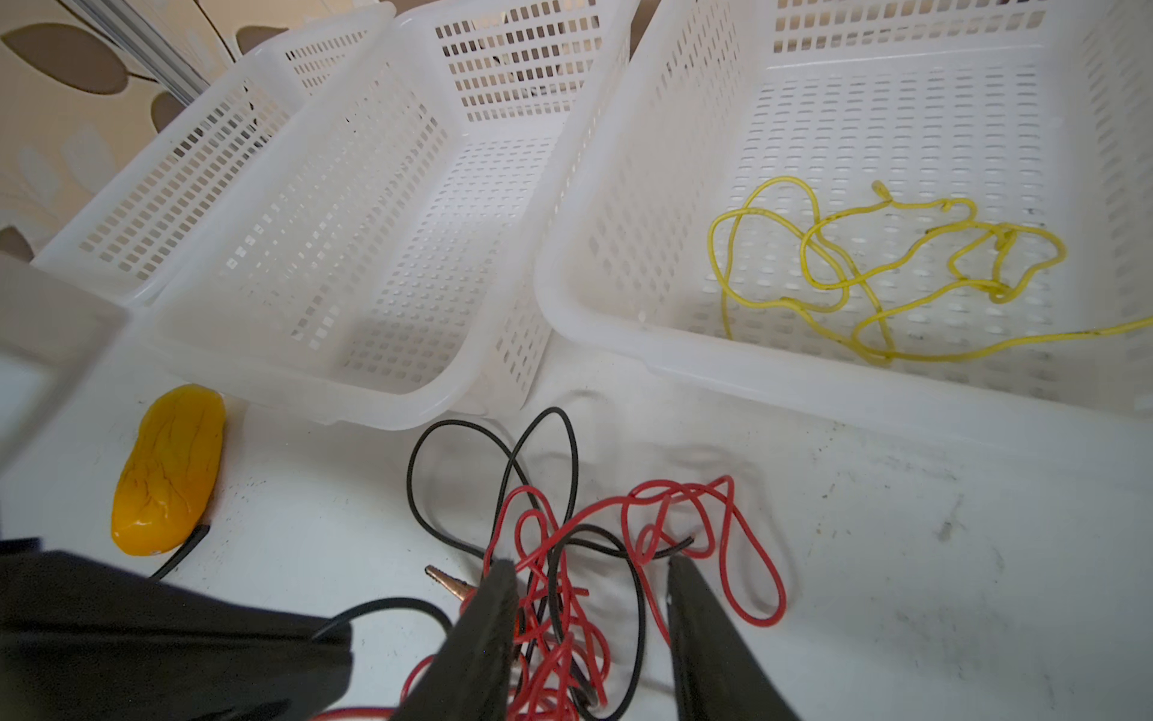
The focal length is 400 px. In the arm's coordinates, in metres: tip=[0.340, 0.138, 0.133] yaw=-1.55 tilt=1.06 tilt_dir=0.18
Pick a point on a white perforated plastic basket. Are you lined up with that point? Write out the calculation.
White perforated plastic basket: at (991, 101)
Going straight down, the gripper lands at: (657, 602)
Gap right in the picture ≈ 0.245 m
Gap up in the picture ≈ 0.259 m
Picture right, in the arm's axes = (cos(yaw), sin(yaw)) = (cos(-1.55), sin(-1.55)) = (0.021, -1.000)
Picture up, in the arm's axes = (-sin(yaw), cos(yaw)) = (1.000, 0.021)
Move = gap right * picture right + gap up * picture up = 0.245 * (0.021, -1.000) + 0.259 * (1.000, 0.021) = (0.264, -0.240) m
Goal = tip + move = (0.340, 0.138) + (0.264, -0.240) = (0.604, -0.102) m
Length of the move = sqrt(0.264^2 + (-0.240)^2) = 0.357 m
Lined up (within 0.02 m)? 0.357 >= 0.02, so no
